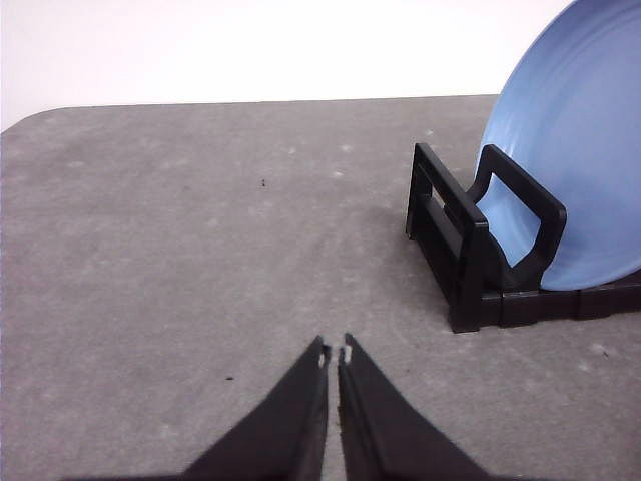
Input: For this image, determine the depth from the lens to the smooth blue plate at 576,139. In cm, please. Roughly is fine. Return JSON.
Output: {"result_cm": 32}
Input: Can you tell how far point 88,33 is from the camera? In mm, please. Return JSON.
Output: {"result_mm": 638}
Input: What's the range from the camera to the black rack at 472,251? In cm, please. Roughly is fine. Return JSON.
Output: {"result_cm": 25}
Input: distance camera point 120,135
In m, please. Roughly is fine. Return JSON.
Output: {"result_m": 0.58}
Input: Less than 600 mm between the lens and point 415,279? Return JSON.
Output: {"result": true}
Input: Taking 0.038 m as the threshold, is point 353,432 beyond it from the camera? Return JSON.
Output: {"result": true}
